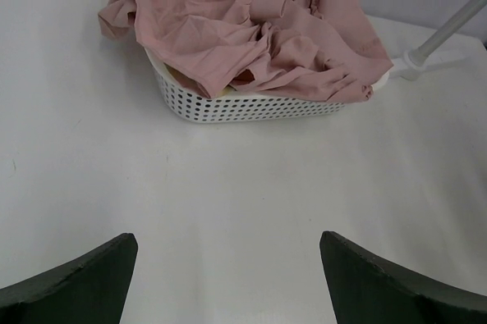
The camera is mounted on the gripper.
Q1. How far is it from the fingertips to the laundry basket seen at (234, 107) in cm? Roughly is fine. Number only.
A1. 27

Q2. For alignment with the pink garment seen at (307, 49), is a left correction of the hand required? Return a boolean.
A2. False

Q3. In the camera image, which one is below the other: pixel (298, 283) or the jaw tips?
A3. Pixel (298, 283)

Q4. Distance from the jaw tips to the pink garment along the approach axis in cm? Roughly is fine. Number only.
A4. 29

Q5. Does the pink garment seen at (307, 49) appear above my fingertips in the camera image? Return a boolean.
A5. True

